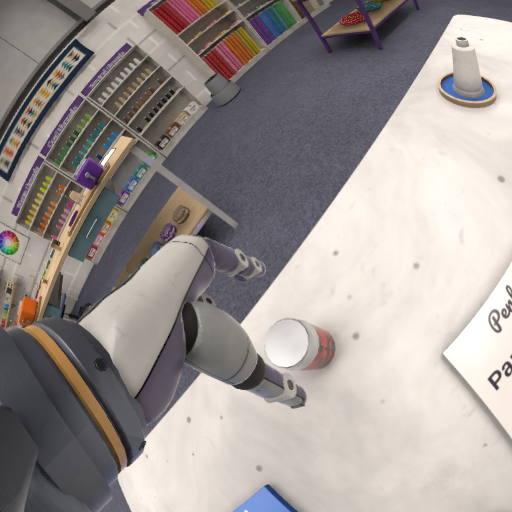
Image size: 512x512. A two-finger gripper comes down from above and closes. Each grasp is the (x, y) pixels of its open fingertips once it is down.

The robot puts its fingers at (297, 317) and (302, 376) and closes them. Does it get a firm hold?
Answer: Yes

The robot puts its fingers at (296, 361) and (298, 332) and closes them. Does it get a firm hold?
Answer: No

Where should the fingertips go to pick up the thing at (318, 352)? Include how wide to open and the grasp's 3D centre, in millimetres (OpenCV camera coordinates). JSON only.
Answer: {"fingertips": [[291, 379], [307, 313]], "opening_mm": 78, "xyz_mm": [49, 102, 264]}

